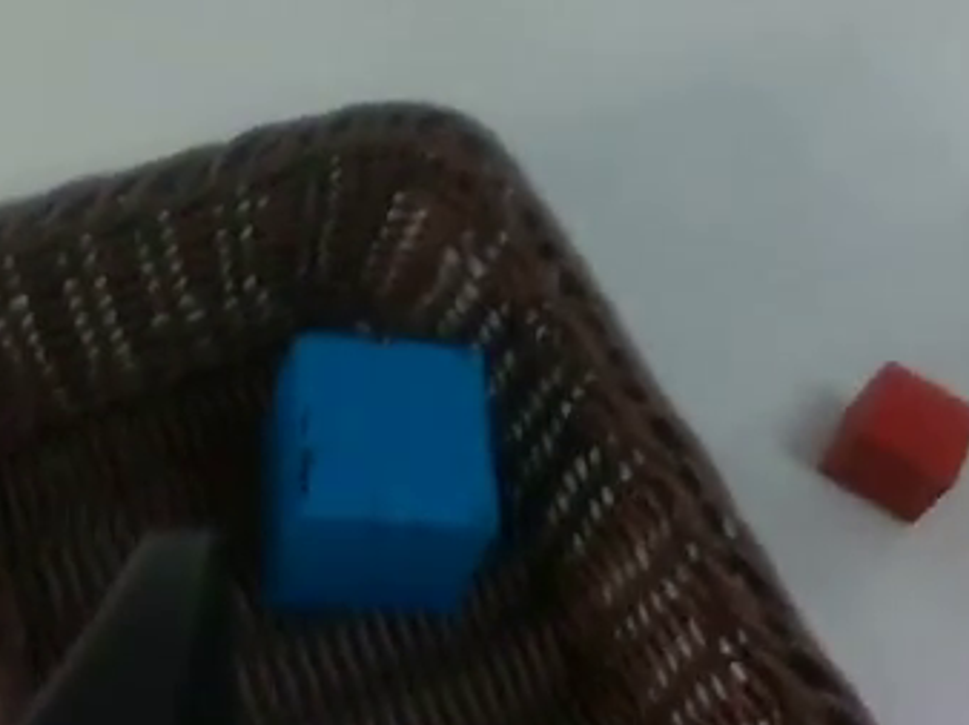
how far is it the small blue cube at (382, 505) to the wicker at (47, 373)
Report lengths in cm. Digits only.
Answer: 10.6
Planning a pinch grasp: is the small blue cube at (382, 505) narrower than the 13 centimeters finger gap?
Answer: yes
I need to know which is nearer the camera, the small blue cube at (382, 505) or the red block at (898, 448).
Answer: small blue cube
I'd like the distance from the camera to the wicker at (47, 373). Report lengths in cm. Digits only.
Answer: 47.0
